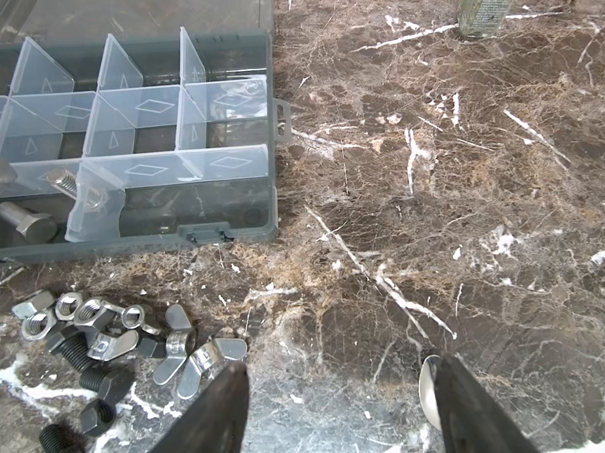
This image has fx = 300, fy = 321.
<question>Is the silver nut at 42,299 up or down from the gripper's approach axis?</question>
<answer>down</answer>
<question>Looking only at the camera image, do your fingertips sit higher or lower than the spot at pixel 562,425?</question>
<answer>higher</answer>
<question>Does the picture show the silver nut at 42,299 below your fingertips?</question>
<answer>no</answer>
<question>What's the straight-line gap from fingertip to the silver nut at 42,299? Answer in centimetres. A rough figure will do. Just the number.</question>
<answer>29</answer>
